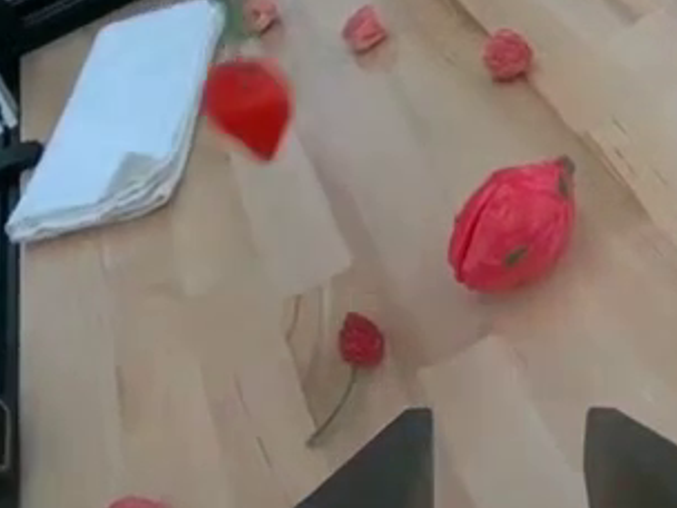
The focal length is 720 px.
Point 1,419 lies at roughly 39.1 cm from the camera.
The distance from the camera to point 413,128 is 43.9 cm.
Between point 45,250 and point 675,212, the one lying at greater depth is point 45,250.
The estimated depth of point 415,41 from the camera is 49.6 cm.
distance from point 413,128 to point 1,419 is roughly 27.3 cm
